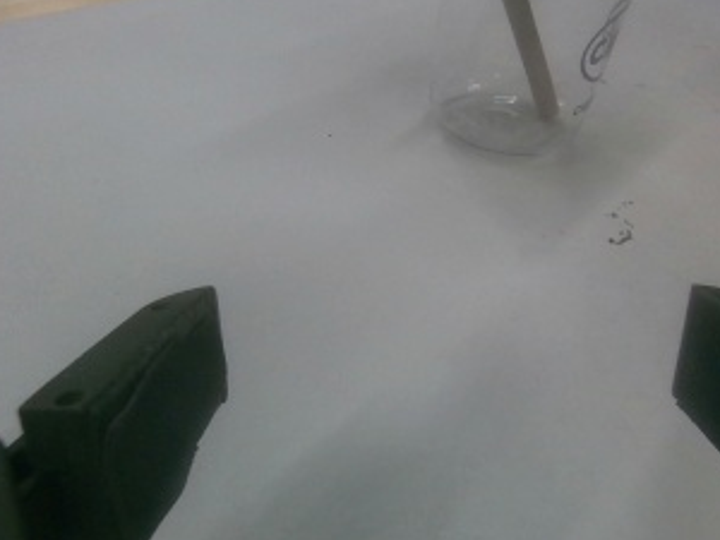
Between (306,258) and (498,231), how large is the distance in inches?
2.88

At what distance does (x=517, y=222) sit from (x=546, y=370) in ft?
0.221

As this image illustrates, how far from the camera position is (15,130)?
23.3cm

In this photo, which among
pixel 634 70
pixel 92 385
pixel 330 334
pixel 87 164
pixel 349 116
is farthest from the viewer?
pixel 634 70

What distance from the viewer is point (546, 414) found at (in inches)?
5.71

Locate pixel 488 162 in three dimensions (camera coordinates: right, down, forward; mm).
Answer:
(57, -48, 226)

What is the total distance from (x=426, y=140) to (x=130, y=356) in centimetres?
19.0

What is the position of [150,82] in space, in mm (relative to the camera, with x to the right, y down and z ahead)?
(-102, -91, 263)

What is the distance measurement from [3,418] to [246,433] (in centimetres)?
6.4

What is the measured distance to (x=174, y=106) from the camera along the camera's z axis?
0.249 meters

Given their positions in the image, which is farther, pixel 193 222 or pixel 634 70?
pixel 634 70

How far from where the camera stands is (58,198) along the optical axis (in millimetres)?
204

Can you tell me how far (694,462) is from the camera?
5.33 inches

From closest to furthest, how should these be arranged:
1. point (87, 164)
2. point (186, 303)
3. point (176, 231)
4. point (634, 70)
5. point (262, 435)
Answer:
1. point (186, 303)
2. point (262, 435)
3. point (176, 231)
4. point (87, 164)
5. point (634, 70)

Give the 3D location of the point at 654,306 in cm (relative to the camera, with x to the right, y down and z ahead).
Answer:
(10.2, 1.2, 17.3)

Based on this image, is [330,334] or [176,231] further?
[176,231]

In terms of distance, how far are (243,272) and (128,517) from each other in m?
0.120

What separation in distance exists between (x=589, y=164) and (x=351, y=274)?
0.414 feet

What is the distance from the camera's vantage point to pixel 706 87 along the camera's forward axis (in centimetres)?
28.2

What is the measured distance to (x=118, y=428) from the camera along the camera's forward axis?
0.207 feet

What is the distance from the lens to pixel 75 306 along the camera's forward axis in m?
0.169

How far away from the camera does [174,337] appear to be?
3.09 inches

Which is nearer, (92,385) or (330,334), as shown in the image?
(92,385)
